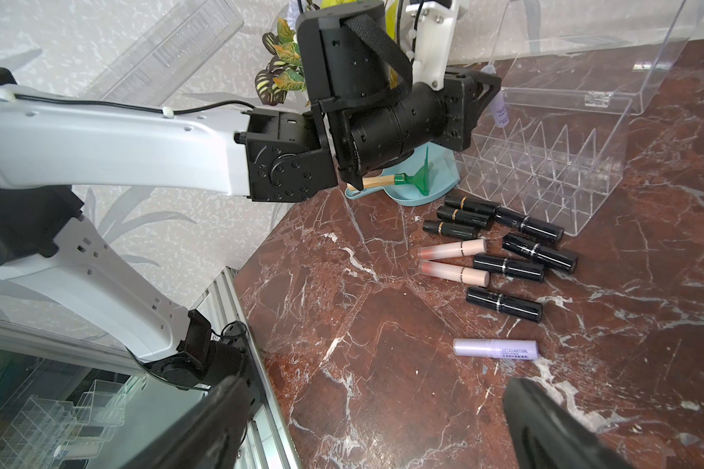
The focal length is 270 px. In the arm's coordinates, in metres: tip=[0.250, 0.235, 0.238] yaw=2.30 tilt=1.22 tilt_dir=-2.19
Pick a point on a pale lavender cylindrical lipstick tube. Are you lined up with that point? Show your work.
Pale lavender cylindrical lipstick tube: pixel (475, 347)
Spot straight below the gripper: (511, 442)
Error right in the image ≈ -0.010 m
Error up in the image ≈ 0.077 m
Image right, in the arm's axes = (cos(yaw), sin(yaw)) = (cos(2.30), sin(2.30)) = (-0.666, 0.746)
Image up, in the arm's axes = (-sin(yaw), cos(yaw)) = (-0.746, -0.666)
Move = error right · image right + error up · image up = -0.010 · (-0.666, 0.746) + 0.077 · (-0.746, -0.666) = (-0.051, -0.059) m
Goal = tip + move = (0.250, 0.235) + (-0.051, -0.059) = (0.199, 0.176) m
Length of the move = √((-0.051)² + (-0.059)²) = 0.078 m
Lined up (within 0.02 m)? 0.078 ≥ 0.02, so no
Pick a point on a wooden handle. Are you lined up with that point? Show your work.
Wooden handle: pixel (371, 184)
Spot straight below the gripper: (511, 442)
Error right in the image ≈ -0.121 m
Error up in the image ≈ 0.355 m
Image right, in the arm's axes = (cos(yaw), sin(yaw)) = (cos(2.30), sin(2.30)) = (-0.666, 0.746)
Image up, in the arm's axes = (-sin(yaw), cos(yaw)) = (-0.746, -0.666)
Move = error right · image right + error up · image up = -0.121 · (-0.666, 0.746) + 0.355 · (-0.746, -0.666) = (-0.184, -0.327) m
Goal = tip + move = (0.250, 0.235) + (-0.184, -0.327) = (0.066, -0.092) m
Length of the move = √((-0.184)² + (-0.327)²) = 0.375 m
Lined up (within 0.02 m)? 0.375 ≥ 0.02, so no
